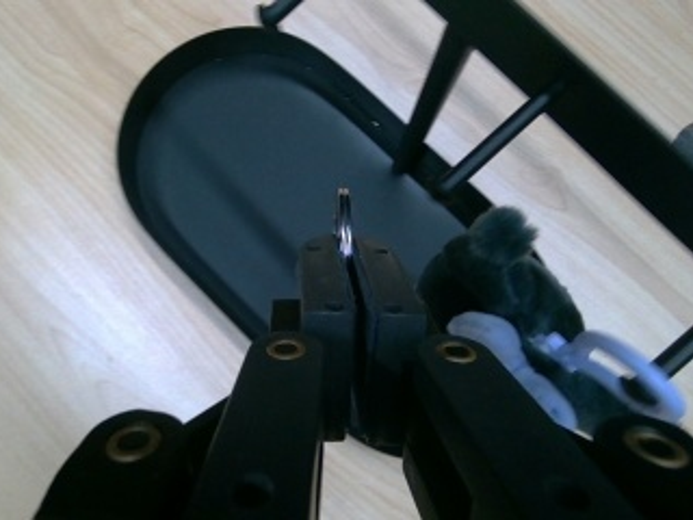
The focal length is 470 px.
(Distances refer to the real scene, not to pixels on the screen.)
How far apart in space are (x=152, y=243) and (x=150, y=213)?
20 millimetres

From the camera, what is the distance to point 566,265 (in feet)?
1.019

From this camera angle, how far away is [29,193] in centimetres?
29.8

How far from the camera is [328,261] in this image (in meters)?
0.095

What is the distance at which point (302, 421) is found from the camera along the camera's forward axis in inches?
2.26

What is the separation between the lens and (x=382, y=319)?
7.7 centimetres

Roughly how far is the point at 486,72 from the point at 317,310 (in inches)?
11.63

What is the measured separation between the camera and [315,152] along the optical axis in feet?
1.009

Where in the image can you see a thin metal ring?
(343,222)

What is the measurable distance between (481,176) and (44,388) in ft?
1.030

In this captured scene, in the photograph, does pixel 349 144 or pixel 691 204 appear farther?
pixel 349 144

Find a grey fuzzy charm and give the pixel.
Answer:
(497, 269)

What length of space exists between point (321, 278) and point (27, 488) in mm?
306

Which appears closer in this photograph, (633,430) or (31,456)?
(633,430)

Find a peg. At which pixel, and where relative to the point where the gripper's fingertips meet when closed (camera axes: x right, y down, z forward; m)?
(497, 139), offset (0.043, -0.040, 0.021)

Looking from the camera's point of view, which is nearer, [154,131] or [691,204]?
[691,204]

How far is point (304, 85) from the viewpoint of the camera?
12.29 inches

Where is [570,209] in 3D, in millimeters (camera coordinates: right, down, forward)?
(143, -33, 315)

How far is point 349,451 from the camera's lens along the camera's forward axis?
0.289 metres

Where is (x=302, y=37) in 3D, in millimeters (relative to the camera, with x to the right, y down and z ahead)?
(-31, -151, 318)
